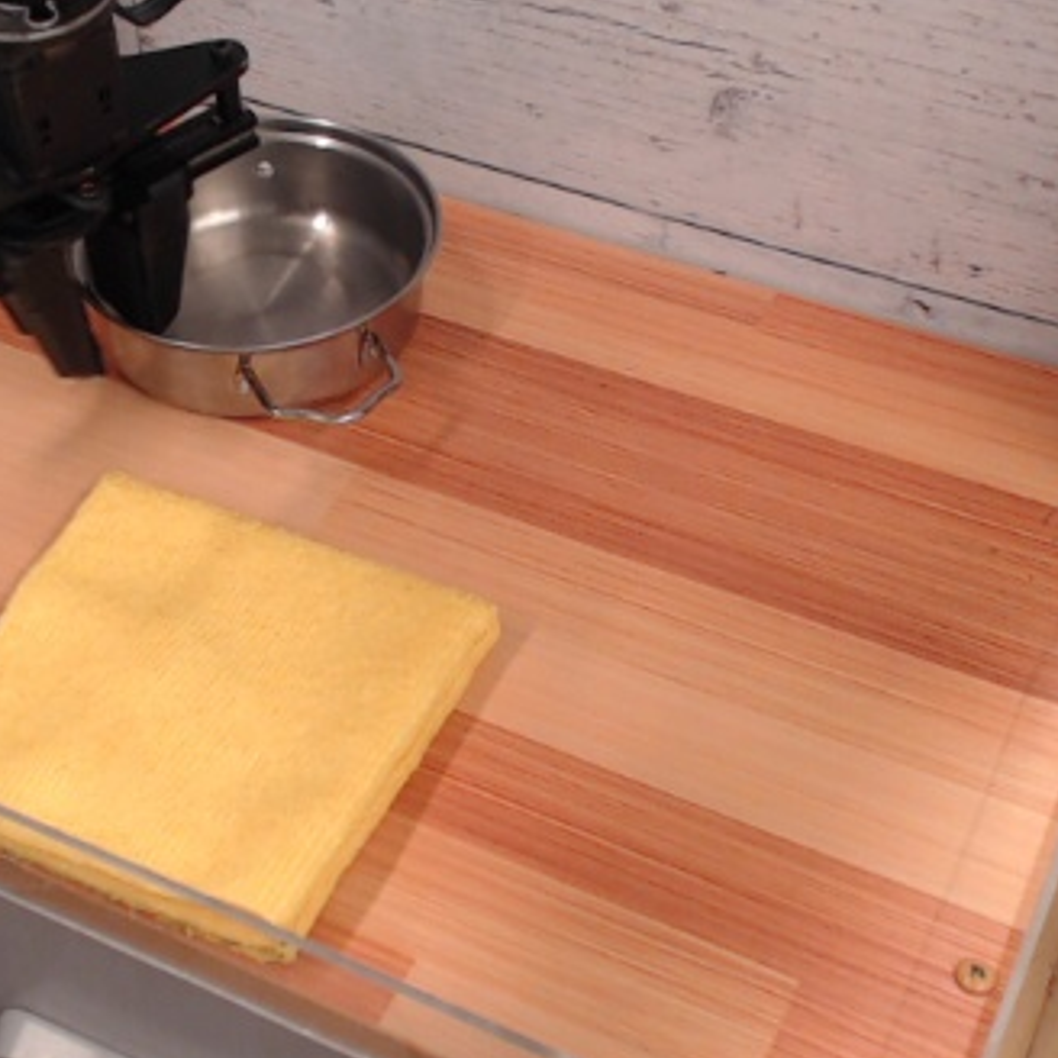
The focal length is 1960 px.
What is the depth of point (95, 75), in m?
0.439
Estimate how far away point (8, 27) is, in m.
0.414
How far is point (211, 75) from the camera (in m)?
0.471
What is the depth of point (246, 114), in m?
0.489
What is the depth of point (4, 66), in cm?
42.3
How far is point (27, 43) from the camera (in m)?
0.413
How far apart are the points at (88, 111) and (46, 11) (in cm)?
3.3
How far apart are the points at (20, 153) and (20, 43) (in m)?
0.036
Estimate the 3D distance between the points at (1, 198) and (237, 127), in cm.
7.0
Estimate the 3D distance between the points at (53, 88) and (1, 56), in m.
0.016
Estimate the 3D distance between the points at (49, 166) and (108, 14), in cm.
4.3
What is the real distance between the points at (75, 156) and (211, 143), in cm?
4.6
